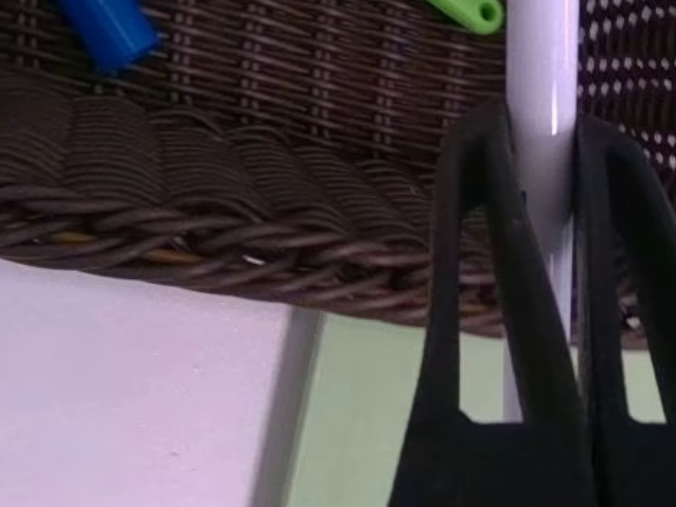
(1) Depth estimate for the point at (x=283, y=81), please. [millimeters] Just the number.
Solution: 289
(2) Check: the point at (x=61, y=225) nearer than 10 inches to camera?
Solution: yes
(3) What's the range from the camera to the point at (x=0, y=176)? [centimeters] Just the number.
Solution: 18.5
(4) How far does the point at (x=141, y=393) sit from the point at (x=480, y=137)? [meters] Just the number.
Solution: 0.202
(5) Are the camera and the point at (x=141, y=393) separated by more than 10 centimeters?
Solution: yes
